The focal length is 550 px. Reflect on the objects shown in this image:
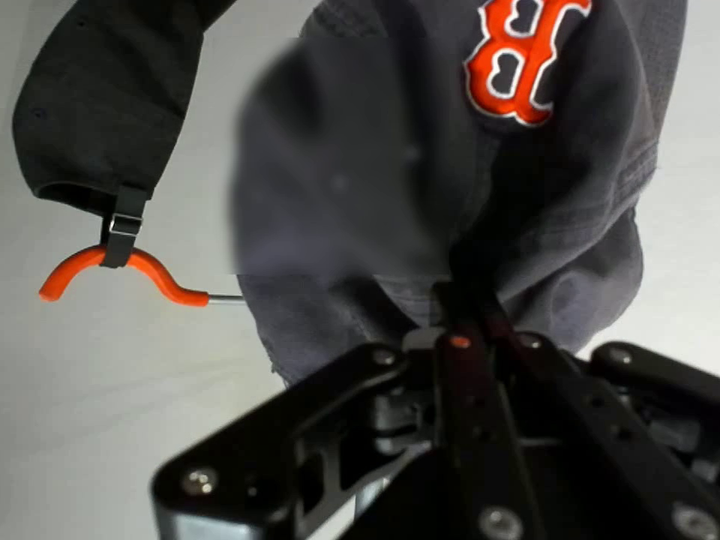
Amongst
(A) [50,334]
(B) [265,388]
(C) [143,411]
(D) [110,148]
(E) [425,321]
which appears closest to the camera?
(E) [425,321]

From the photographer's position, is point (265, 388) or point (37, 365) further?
point (37, 365)

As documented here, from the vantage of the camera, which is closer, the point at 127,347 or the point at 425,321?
the point at 425,321

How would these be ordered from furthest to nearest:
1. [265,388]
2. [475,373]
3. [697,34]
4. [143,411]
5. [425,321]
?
[143,411] → [265,388] → [697,34] → [425,321] → [475,373]

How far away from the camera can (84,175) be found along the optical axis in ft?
1.342

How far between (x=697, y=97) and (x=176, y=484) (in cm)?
72.3

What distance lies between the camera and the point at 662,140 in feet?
2.113

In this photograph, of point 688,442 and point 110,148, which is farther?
point 110,148

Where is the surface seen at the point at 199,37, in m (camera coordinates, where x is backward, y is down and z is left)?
(-0.436, -0.183, 0.127)

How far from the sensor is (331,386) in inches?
4.31

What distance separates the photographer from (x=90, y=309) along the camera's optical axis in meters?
1.119

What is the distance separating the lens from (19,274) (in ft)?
4.155

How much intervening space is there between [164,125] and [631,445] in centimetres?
40.8

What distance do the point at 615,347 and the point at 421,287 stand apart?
0.214 ft

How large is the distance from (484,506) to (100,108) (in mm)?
412

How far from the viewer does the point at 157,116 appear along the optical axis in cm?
41.5

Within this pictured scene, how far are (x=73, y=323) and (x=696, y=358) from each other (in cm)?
109.6

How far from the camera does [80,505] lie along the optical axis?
103.0 cm

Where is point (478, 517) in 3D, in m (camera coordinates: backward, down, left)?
(-0.069, 0.031, -0.015)

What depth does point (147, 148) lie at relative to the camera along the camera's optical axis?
0.418 meters

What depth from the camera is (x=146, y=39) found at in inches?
15.91

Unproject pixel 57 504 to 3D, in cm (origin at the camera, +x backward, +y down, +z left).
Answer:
(-106.5, 45.0, 58.0)

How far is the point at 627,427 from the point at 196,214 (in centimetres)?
98.9
